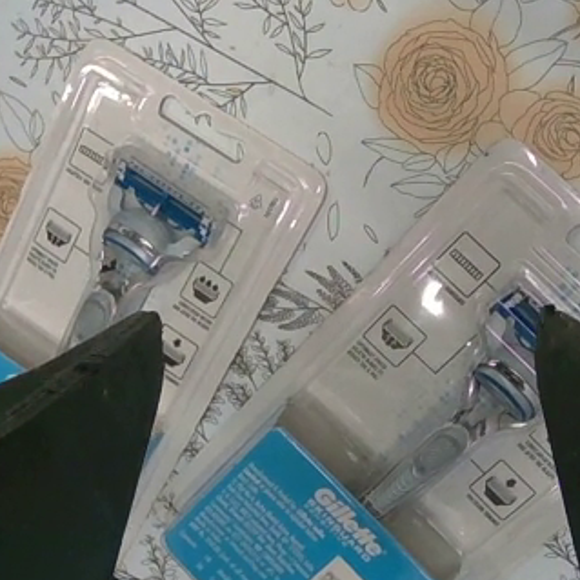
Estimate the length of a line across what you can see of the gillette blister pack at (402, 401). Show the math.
Physical size ≈ 10.3 cm
Edges: (323, 322), (542, 540)
Size in pixels = √((542 - 323)² + (540 - 322)²) = 309 px
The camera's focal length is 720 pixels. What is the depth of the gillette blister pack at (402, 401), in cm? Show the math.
Depth = focal length × physical size / size in pixels = 720 × 10.3 / 309 = 24.0 cm
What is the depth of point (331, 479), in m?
0.233
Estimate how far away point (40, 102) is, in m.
0.267
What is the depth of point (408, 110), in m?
0.230
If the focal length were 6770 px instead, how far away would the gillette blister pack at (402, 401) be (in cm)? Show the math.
Depth = focal length × physical size / size in pixels = 6770 × 10.3 / 309 = 225.7 cm
